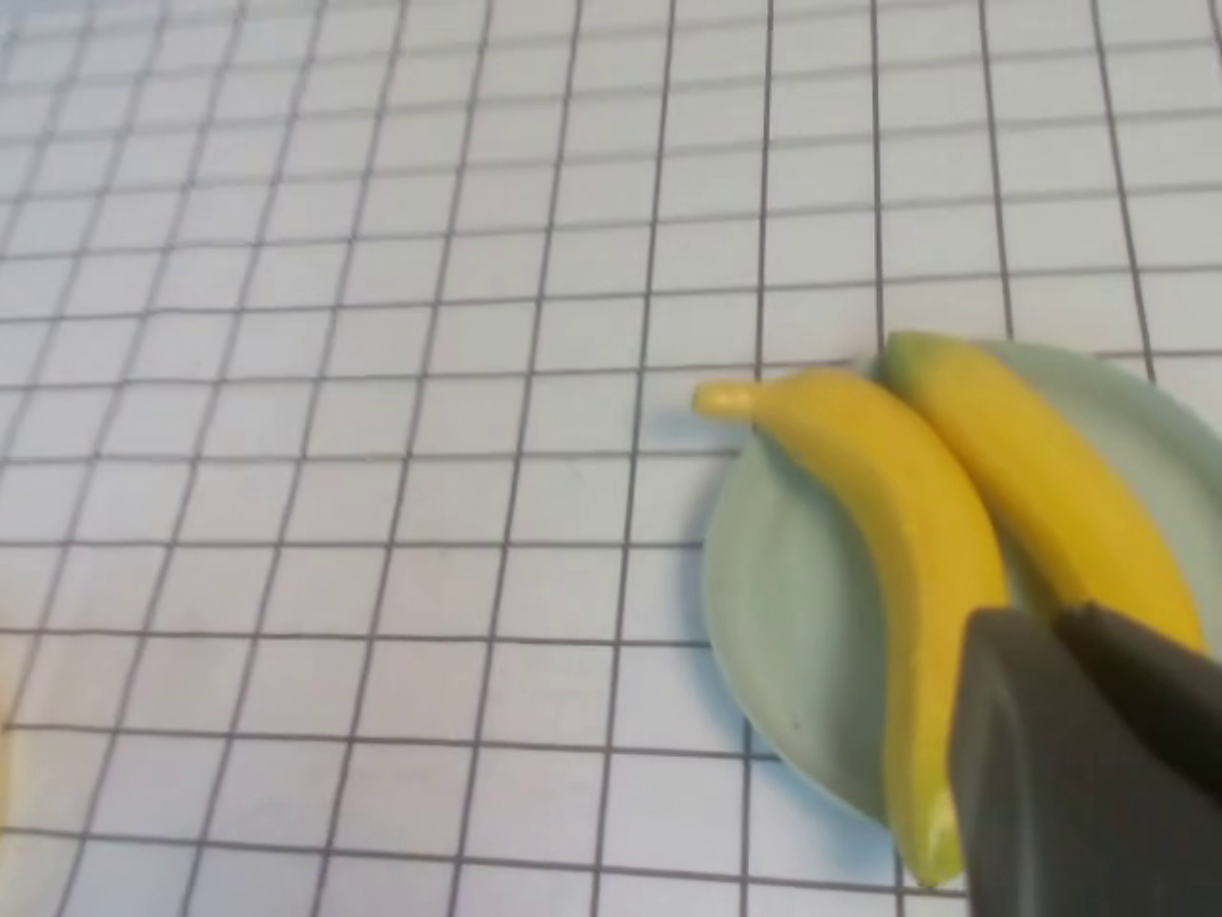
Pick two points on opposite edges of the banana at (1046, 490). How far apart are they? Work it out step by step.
Actual size ~ 3.8 cm
Edge pixels: (1002, 526), (1095, 453)
Apparent size = sqrt((1095 - 1002)**2 + (526 - 453)**2) = 118 px
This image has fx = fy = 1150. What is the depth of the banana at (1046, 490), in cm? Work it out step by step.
Distance = focal length * actual size / apparent size = 1150 * 3.8 / 118 = 37.0 cm
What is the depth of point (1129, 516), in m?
0.368
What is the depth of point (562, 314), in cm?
50.4
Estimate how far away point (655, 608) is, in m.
0.427
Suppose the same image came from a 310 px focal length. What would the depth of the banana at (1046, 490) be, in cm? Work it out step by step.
Distance = focal length * actual size / apparent size = 310 * 3.8 / 118 = 10.0 cm
